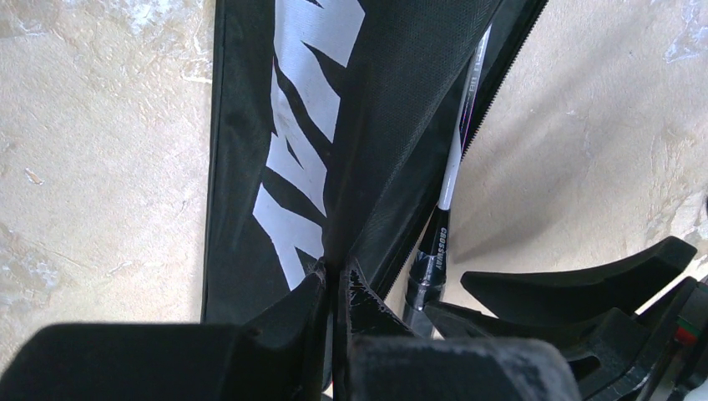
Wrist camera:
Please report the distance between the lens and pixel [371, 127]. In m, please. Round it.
0.13 meters
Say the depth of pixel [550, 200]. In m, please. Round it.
0.25 meters
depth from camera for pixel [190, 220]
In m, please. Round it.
0.21 meters
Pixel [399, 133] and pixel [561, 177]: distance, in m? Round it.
0.17 meters
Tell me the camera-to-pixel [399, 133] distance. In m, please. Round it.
0.12 meters
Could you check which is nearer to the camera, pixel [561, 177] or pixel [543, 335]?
Pixel [543, 335]
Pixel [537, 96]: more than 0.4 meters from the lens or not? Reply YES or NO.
NO
